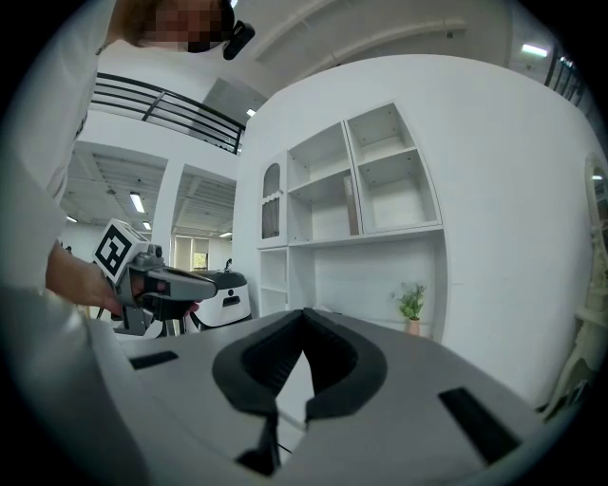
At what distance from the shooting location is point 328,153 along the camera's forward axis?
883 mm

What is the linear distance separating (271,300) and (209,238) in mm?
6610

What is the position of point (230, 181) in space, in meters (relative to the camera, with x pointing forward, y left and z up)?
(1.950, 1.098, 0.898)

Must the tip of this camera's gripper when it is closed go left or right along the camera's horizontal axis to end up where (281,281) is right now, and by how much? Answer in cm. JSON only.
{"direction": "left", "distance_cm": 15.5}

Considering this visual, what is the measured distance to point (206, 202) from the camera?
2806 millimetres

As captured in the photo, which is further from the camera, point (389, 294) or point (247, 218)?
point (247, 218)

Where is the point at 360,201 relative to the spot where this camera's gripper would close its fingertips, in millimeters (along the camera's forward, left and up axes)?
(440, -240, 212)

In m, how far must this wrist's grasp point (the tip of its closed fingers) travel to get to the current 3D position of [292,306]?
0.713

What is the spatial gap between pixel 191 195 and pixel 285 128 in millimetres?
2281

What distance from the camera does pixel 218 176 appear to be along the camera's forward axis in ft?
5.824

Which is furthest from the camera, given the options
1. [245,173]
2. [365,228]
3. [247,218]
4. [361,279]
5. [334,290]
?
[245,173]

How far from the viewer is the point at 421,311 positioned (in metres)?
0.530

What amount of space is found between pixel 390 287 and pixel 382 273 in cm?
8.1

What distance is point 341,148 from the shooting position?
2.735 ft

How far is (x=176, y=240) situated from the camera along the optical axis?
489.4 centimetres

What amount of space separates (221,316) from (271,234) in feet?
2.560

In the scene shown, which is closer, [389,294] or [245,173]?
[389,294]

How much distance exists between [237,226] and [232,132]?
1.917 m

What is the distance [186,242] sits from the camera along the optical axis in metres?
5.244

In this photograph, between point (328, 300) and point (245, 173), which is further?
point (245, 173)

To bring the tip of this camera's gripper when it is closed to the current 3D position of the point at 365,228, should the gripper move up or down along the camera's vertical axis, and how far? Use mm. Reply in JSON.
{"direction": "up", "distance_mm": 102}

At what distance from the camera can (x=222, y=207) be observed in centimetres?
316.0

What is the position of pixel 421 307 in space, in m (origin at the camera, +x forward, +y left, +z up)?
(0.476, -0.505, -0.283)

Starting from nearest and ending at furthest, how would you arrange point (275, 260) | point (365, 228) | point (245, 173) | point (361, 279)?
point (365, 228)
point (361, 279)
point (275, 260)
point (245, 173)

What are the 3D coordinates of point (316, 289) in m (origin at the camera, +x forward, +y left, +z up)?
(0.926, -0.093, -0.322)

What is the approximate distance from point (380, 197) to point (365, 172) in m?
0.188

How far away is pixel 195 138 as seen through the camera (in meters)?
1.416
